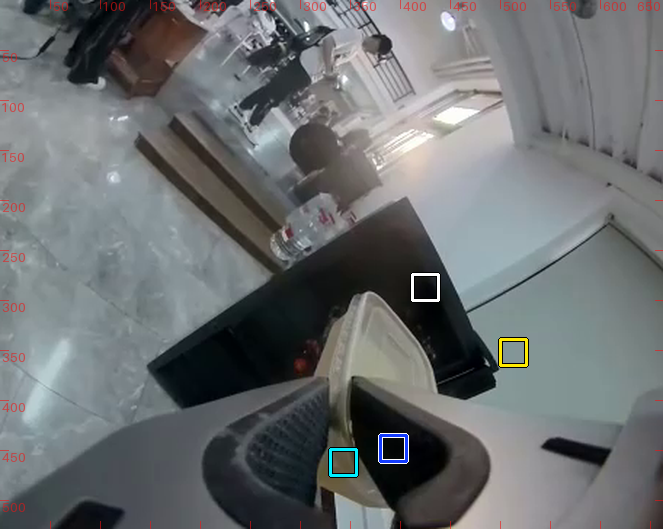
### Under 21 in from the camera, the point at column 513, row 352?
No.

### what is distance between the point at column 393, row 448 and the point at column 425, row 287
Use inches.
15.6

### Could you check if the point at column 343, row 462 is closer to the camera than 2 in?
No.

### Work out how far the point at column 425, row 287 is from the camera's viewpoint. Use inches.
16.5

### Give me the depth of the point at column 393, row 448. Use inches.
2.3

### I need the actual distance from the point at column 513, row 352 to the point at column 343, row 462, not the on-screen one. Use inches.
63.7

